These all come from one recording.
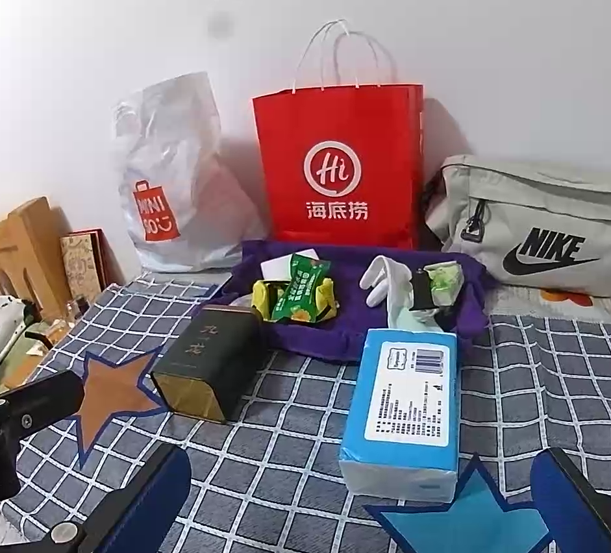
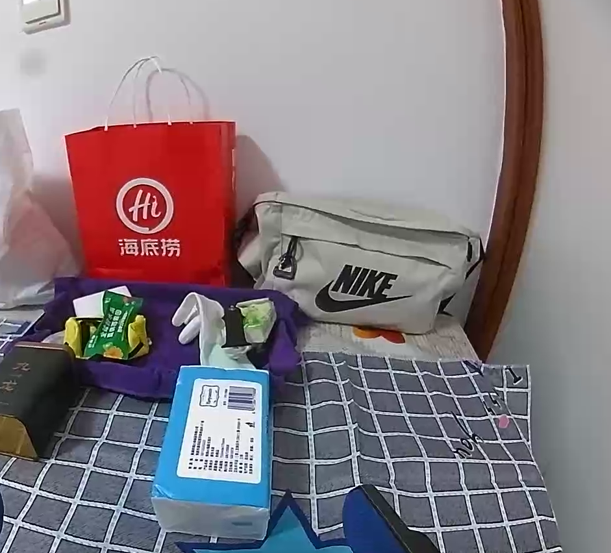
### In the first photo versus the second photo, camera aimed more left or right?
left

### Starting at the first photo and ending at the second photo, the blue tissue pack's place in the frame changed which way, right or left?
left

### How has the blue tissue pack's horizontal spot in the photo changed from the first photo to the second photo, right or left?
left

